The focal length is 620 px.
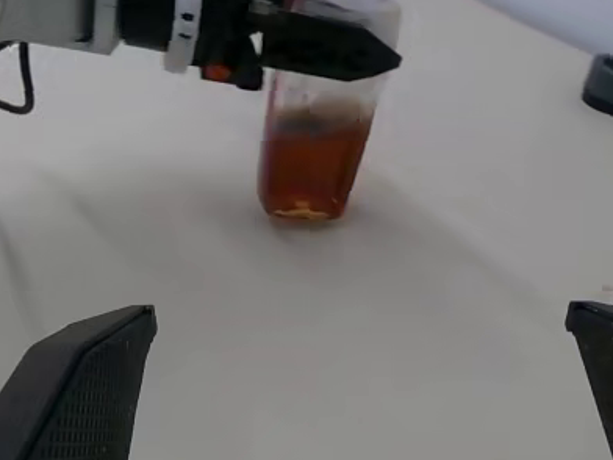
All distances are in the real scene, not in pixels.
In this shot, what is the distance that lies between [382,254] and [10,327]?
20.2 cm

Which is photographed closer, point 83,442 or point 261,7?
point 83,442

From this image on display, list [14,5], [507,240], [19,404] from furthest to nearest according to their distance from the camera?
1. [507,240]
2. [14,5]
3. [19,404]

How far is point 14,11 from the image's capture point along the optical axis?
0.890 ft

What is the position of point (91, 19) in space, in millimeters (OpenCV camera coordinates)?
(-101, -98, 291)

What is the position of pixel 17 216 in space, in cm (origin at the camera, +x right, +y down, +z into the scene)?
(-16.9, -0.8, 35.9)

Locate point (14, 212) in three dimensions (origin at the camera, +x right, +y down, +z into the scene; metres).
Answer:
(-0.173, -0.011, 0.362)

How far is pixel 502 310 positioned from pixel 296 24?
182 mm

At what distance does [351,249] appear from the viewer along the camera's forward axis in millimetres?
362

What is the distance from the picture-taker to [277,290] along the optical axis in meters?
0.328

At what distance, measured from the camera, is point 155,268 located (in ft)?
1.093

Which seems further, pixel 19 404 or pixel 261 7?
pixel 261 7

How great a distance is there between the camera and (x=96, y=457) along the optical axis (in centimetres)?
7.3

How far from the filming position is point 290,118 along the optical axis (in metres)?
0.334

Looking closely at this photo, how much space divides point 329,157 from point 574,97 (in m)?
0.350

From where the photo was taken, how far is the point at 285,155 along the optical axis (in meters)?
0.350

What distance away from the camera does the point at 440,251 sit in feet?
1.209

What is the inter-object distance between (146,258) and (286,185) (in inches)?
3.56

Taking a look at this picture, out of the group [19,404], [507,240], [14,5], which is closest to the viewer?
[19,404]

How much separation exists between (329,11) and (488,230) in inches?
6.76

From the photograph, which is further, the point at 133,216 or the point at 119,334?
the point at 133,216

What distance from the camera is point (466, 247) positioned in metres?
0.374

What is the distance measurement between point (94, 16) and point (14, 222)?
0.135 meters
